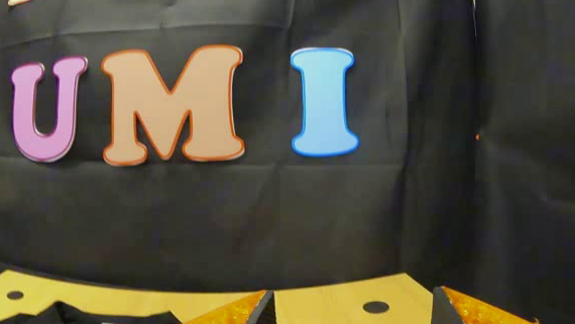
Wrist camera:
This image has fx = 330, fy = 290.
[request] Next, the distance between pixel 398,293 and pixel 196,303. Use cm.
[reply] 40.3 cm.
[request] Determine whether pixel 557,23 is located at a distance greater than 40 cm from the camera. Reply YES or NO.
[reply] YES.
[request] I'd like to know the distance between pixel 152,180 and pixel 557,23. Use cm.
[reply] 126.7 cm.
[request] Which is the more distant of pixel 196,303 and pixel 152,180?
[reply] Pixel 152,180.
